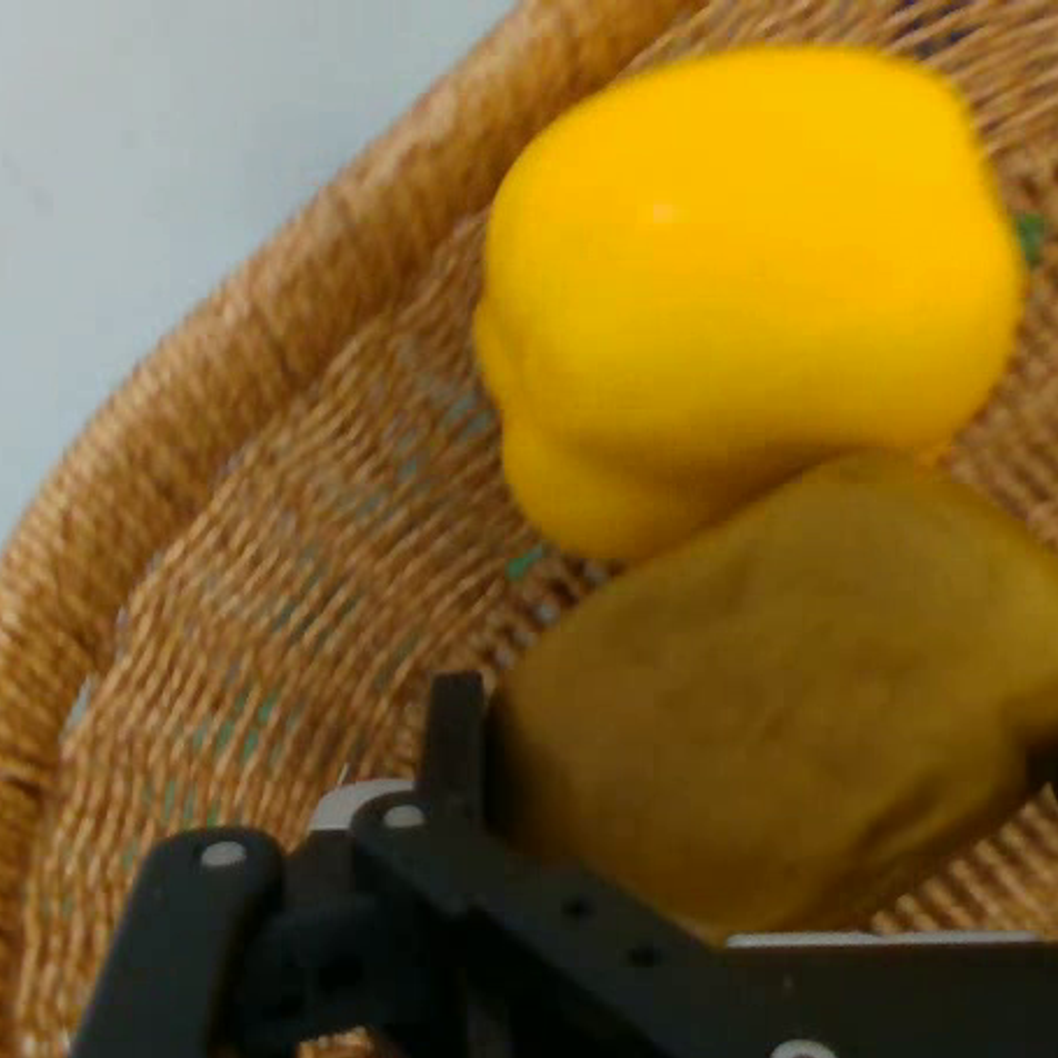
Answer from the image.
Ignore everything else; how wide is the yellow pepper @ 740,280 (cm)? 7.4 centimetres
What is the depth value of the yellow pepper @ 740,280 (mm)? 176 millimetres
